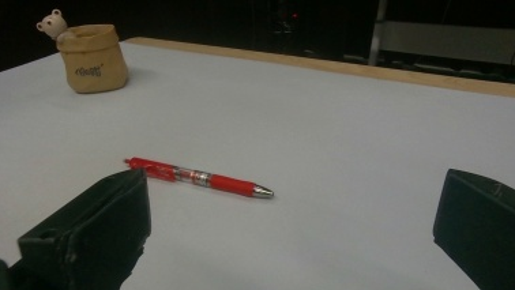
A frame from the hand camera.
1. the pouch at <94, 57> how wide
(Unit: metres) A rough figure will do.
0.07 m
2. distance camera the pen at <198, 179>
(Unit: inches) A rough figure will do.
10 in
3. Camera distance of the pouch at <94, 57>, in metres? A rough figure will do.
0.40 m
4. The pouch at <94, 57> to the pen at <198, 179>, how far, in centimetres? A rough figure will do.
27 cm
